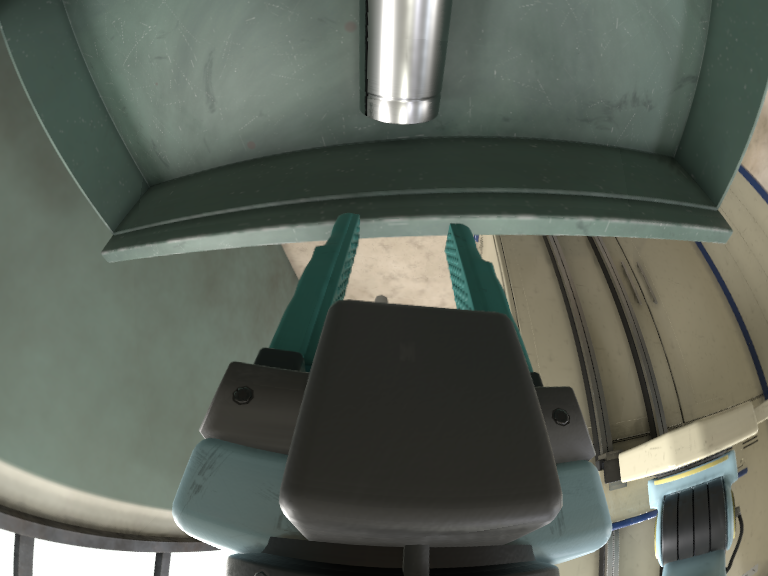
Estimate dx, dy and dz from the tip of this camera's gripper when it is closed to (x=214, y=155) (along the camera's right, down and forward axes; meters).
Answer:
(-0.190, -0.111, 0.118)

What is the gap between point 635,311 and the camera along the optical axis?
588 mm

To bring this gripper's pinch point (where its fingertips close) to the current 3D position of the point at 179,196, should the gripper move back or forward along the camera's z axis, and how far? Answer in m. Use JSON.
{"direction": "forward", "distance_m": 0.108}

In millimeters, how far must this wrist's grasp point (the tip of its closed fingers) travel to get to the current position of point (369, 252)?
1304

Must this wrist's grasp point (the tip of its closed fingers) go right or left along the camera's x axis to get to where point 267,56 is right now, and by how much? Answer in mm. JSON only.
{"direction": "left", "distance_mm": 108}

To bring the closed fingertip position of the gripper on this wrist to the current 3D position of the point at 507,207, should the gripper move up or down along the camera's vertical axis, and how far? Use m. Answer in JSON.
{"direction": "up", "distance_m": 0.024}

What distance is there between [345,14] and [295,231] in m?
0.176

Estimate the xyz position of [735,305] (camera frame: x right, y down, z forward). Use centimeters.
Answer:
(99.6, 5.0, 50.0)

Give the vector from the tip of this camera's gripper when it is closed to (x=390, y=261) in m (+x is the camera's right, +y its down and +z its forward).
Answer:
(0.020, -0.096, 1.332)

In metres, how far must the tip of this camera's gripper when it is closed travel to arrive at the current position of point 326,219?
0.070

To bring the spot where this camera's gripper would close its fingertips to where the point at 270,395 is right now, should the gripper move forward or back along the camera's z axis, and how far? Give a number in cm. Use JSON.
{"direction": "back", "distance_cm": 10.7}

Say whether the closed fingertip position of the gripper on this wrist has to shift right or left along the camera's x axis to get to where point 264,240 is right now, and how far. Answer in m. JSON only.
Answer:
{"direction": "left", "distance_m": 0.100}

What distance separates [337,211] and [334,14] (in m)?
0.160

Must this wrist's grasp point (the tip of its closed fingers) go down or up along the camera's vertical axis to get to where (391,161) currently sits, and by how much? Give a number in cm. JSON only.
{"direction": "up", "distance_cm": 7.2}

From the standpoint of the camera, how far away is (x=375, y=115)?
198 mm

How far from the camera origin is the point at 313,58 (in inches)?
8.19

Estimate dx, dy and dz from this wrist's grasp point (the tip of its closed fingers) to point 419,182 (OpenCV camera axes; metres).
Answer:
(0.015, -0.046, 0.052)

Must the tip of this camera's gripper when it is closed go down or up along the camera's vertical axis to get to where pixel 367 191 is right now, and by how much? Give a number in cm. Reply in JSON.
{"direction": "up", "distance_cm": 3.9}

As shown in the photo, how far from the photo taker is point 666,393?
45.6 cm

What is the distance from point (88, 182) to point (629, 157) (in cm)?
54.7
